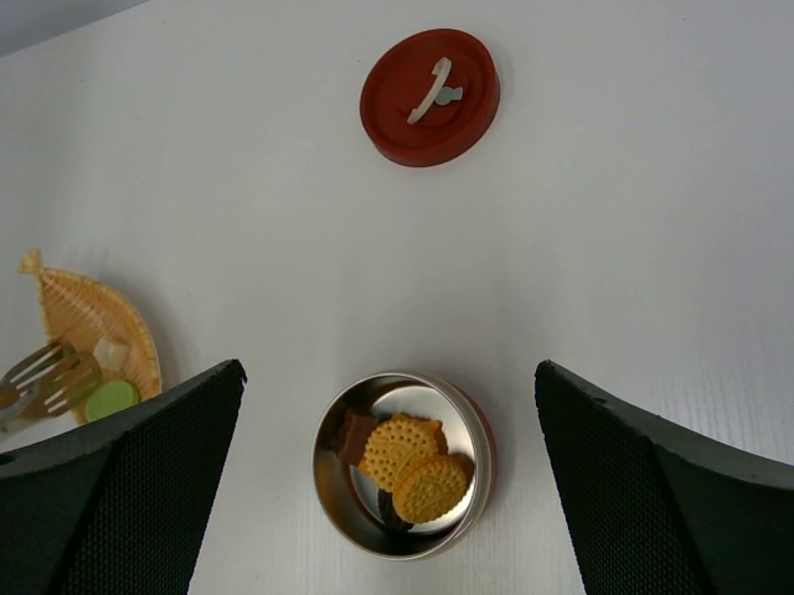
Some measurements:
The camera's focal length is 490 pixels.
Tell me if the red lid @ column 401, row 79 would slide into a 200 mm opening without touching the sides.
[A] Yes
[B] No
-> A
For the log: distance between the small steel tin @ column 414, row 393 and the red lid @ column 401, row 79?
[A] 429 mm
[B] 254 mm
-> B
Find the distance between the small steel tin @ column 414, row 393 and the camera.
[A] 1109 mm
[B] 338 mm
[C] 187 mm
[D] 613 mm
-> B
